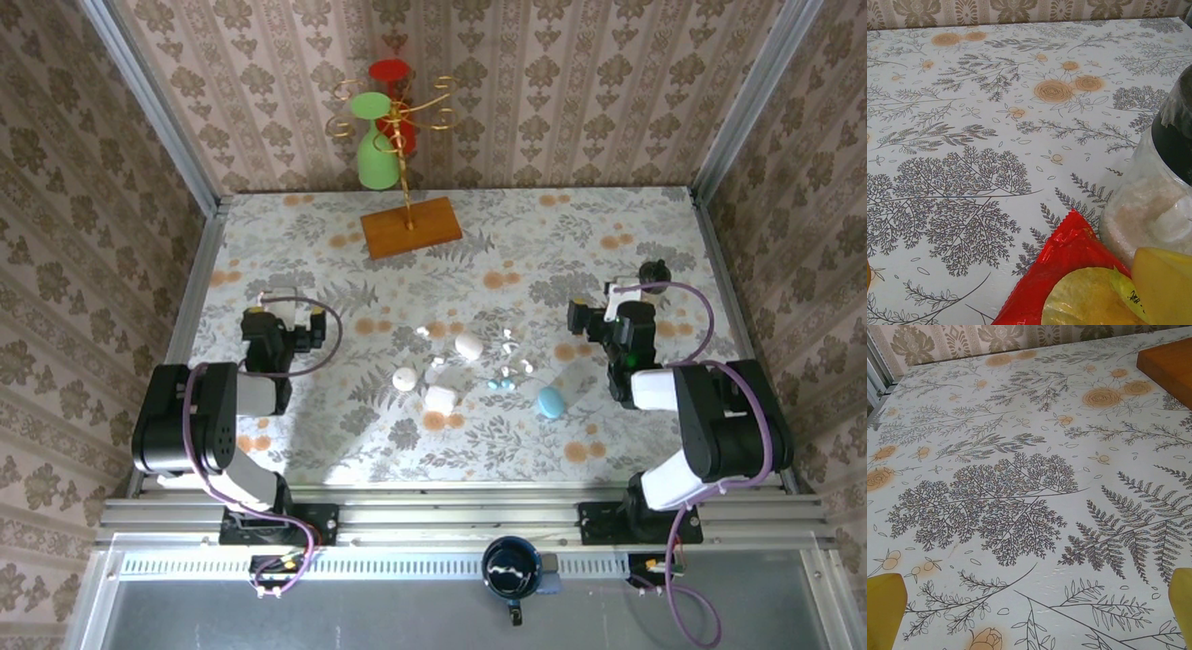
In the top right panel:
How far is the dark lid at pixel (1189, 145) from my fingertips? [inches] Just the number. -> 3.1
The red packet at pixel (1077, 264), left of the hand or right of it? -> right
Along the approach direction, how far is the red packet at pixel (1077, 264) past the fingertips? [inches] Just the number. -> 1.5
